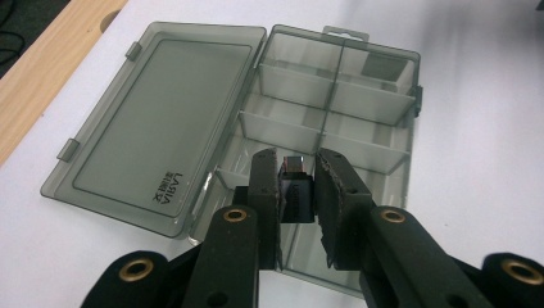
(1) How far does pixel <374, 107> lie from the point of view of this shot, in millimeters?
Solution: 235 mm.
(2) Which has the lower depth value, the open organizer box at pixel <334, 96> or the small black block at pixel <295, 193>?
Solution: The small black block.
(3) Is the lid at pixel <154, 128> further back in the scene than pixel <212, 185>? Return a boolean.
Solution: True
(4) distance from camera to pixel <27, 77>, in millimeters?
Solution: 308 mm.
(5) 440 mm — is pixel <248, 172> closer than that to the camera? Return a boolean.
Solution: True
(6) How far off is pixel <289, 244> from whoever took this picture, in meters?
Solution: 0.212 m.
